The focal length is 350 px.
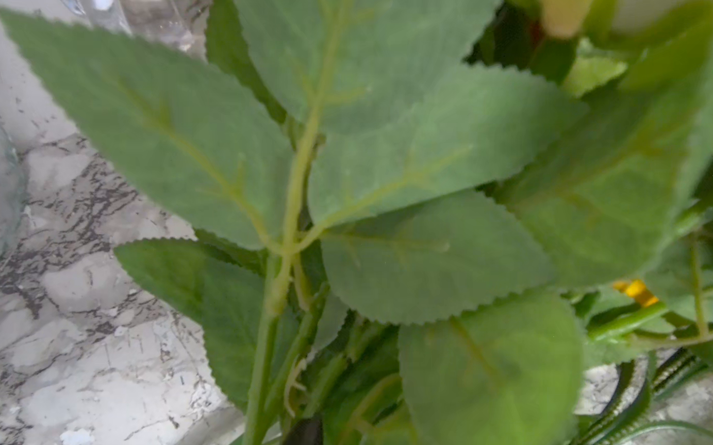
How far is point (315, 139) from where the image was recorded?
69 mm

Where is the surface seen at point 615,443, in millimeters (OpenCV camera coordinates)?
(111, 88, 136)

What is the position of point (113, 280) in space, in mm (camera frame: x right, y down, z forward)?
(-106, 24, 158)

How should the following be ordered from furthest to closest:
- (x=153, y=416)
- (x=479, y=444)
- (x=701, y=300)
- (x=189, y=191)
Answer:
(x=153, y=416)
(x=701, y=300)
(x=189, y=191)
(x=479, y=444)

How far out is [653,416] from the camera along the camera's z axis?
0.138 metres

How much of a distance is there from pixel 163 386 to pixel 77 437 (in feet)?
0.145

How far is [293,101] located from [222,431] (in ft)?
0.478

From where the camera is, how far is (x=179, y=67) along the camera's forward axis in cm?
6.5

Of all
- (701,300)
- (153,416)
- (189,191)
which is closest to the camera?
(189,191)

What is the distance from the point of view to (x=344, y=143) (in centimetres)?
6.9

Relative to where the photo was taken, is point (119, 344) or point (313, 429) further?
point (119, 344)

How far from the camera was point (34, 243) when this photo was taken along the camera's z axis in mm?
161

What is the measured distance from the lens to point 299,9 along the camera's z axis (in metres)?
0.059

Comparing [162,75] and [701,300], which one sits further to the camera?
[701,300]

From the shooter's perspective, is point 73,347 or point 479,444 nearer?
point 479,444

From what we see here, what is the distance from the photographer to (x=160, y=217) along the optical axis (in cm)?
15.7

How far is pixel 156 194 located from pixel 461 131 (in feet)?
0.205

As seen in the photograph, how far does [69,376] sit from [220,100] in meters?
0.160

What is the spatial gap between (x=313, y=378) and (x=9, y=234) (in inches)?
6.10

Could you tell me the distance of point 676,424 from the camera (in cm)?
13.6

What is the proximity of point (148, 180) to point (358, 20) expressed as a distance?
50mm

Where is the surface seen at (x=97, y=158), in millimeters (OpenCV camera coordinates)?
(-112, -25, 160)

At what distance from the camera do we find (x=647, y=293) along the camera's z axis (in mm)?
103
